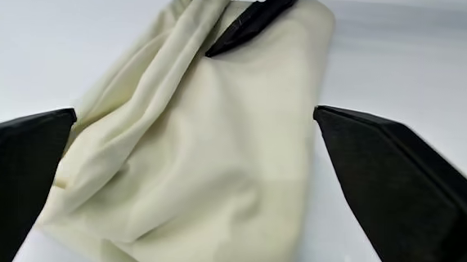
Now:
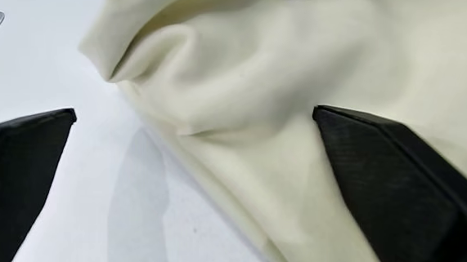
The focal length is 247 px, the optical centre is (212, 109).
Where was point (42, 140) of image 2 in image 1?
on the gripper
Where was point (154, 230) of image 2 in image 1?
out of view
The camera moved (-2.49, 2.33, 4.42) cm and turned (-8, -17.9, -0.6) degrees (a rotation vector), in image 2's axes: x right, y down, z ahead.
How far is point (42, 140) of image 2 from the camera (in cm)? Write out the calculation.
Match in image 1: it moves with the camera, so can't triangulate
Depth ≈ 7.8 cm
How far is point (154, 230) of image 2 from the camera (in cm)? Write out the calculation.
Match in image 1: out of view, so can't triangulate
Depth ≈ 10.6 cm
